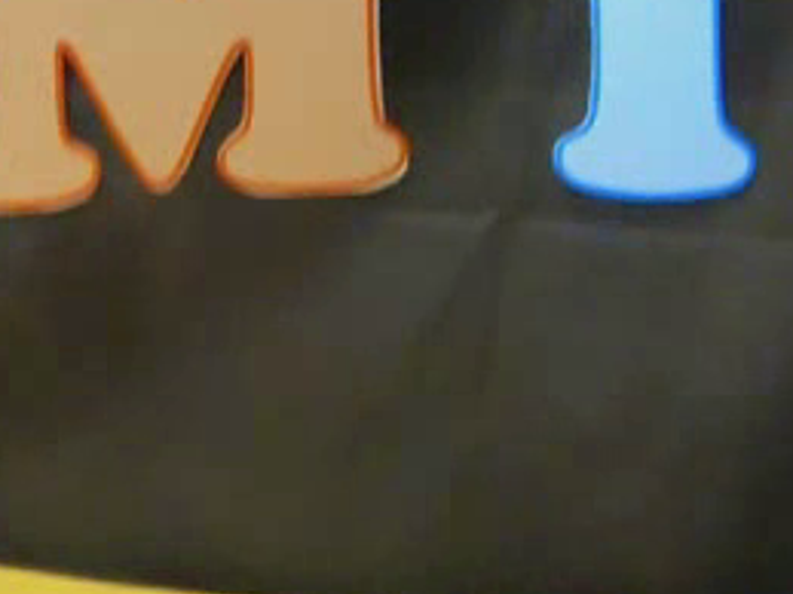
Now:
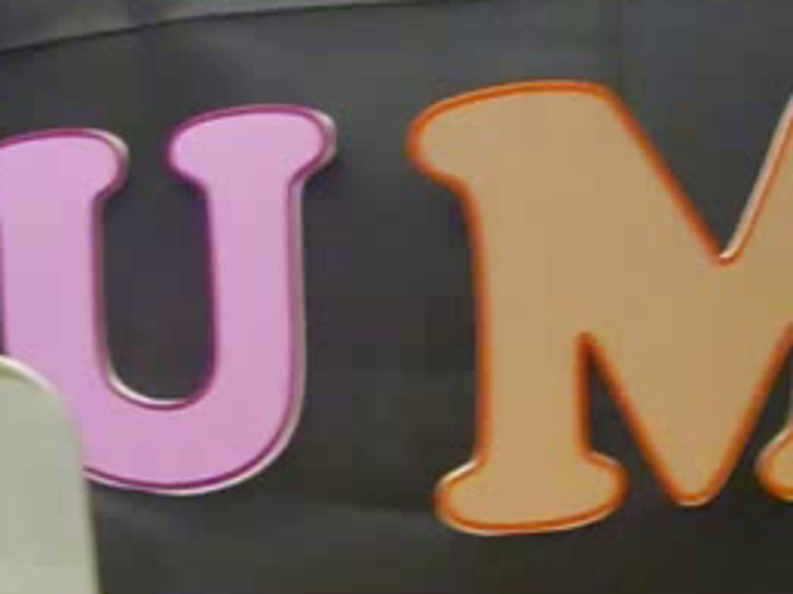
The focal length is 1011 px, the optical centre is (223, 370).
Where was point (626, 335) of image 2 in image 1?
[96, 44]
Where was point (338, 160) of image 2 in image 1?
out of view
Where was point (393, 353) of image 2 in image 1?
out of view
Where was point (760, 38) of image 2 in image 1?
out of view
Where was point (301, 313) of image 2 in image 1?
out of view
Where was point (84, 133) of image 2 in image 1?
out of view
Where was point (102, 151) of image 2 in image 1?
out of view
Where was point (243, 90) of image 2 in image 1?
out of view
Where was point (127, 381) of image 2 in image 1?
out of view
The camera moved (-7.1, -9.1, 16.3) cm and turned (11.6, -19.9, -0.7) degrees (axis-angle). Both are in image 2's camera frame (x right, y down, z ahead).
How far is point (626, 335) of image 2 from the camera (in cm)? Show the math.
In image 1: (96, 44)
Lens distortion: too large to triangulate
Estimated depth ≈ 53.5 cm
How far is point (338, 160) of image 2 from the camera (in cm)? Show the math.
In image 1: out of view, so can't triangulate
Estimated depth ≈ 62.9 cm
